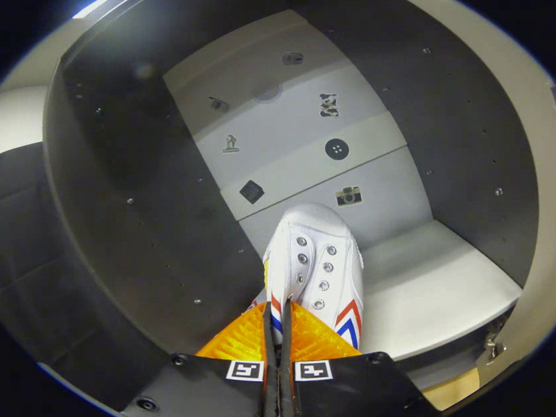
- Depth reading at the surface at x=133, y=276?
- 0.168 m.
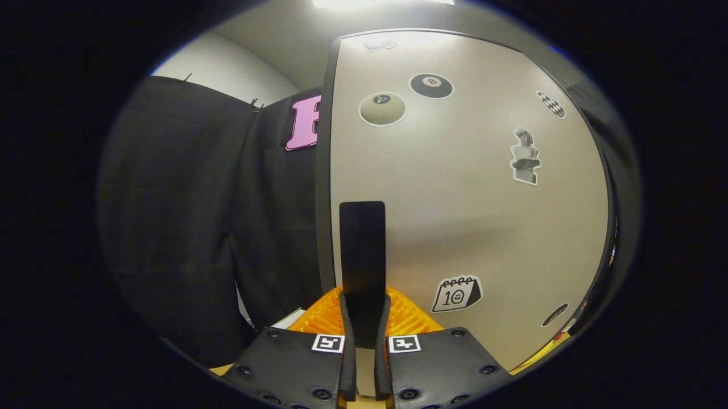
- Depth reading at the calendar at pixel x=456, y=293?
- 0.129 m.
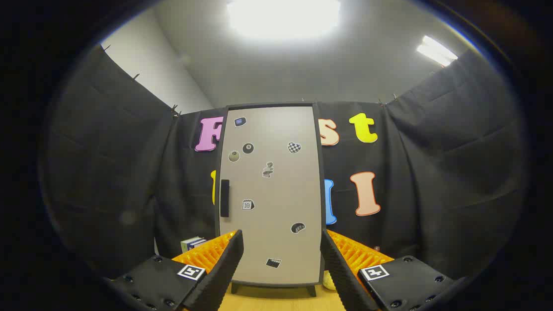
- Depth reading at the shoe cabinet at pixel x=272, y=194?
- 0.517 m.
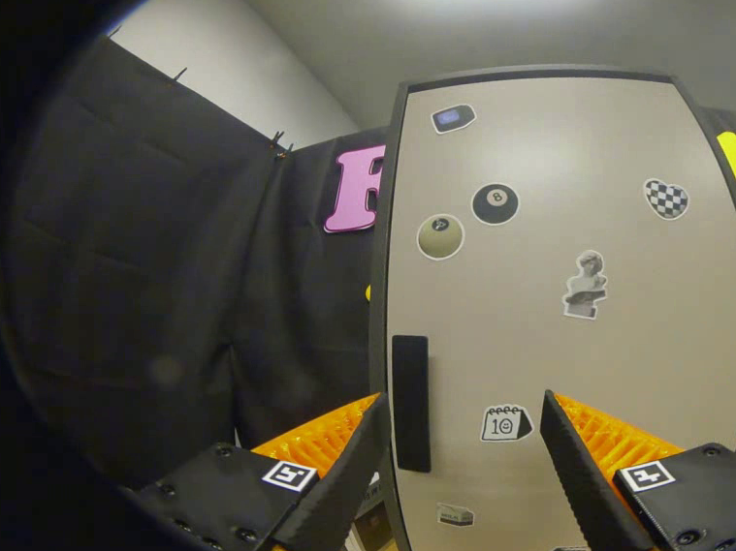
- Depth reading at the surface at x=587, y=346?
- 0.195 m.
